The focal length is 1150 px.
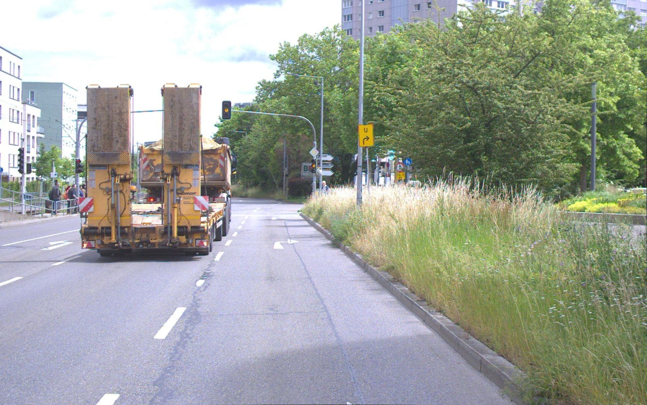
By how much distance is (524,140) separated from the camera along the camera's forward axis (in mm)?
33816

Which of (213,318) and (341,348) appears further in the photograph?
(213,318)

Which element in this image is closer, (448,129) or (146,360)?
(146,360)

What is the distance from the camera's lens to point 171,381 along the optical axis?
9.04m

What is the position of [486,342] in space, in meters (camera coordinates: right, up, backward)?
(1.45, -1.26, -10.18)

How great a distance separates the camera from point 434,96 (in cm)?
3448

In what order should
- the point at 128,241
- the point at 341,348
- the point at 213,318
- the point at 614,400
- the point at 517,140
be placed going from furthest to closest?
the point at 517,140 → the point at 128,241 → the point at 213,318 → the point at 341,348 → the point at 614,400

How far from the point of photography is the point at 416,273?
578 inches

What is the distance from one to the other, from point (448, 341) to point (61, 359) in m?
3.67

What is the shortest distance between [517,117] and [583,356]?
24.6 m

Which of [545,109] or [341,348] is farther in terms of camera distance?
[545,109]

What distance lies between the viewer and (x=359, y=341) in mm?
11343

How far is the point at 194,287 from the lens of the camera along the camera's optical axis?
17.3 m

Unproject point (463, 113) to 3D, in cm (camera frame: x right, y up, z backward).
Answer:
(390, 230, -3168)

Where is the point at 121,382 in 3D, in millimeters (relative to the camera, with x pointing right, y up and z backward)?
(-1566, -1425, -9033)

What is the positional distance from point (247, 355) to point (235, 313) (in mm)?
3393

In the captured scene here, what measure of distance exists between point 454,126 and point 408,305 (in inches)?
705

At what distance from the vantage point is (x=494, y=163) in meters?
32.7

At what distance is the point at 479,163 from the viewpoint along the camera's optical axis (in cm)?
3270

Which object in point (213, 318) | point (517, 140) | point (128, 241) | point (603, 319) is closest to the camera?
point (603, 319)

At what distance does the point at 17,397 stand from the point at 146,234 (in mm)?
14437

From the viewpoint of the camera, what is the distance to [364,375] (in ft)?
30.8

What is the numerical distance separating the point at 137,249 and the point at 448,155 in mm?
12426
